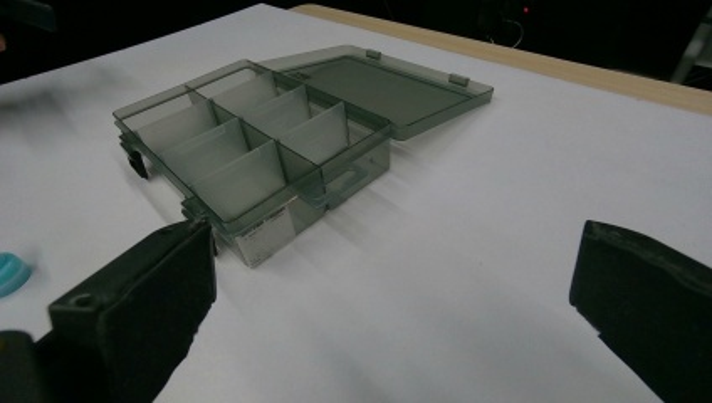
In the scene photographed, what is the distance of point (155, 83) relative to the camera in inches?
17.64

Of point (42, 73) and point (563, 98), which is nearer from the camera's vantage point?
point (563, 98)

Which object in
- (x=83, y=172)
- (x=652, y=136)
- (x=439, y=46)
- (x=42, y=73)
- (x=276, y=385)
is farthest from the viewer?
(x=42, y=73)

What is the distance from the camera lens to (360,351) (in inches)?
6.95

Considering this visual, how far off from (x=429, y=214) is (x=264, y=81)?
19.6 cm

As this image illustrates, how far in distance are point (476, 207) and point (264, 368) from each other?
0.159 meters

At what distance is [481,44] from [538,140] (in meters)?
0.231

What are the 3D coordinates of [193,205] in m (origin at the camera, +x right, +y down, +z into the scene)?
(-0.096, 0.003, 0.216)

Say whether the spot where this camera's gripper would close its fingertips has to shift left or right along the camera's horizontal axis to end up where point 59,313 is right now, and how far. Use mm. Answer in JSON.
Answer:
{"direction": "left", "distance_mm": 52}

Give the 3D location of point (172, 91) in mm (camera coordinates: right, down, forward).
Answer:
(-163, -98, 324)

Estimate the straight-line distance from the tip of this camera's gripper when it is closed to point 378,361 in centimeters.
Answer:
9.1

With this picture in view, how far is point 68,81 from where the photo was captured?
1.580 ft

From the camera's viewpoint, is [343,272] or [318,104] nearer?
[343,272]

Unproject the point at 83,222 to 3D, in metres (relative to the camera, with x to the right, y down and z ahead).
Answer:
(-0.201, 0.016, 0.267)

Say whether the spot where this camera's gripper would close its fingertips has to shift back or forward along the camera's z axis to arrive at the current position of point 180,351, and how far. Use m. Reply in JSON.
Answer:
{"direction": "back", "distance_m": 0.038}

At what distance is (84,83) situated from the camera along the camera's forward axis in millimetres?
472

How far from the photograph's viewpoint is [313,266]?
0.716 feet

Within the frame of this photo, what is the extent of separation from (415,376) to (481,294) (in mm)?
57

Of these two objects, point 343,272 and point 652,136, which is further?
point 652,136

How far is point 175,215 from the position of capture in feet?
0.859

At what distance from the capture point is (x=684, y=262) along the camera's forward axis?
63mm

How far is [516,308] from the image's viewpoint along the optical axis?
0.605ft

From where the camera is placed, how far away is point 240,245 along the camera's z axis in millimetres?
204

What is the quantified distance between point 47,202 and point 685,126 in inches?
19.67

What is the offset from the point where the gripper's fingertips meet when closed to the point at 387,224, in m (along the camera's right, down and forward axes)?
(0.012, 0.008, 0.125)

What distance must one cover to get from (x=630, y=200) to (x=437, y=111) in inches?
6.32

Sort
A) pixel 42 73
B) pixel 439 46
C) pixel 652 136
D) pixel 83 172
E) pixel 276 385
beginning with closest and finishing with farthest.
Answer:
1. pixel 276 385
2. pixel 652 136
3. pixel 83 172
4. pixel 439 46
5. pixel 42 73
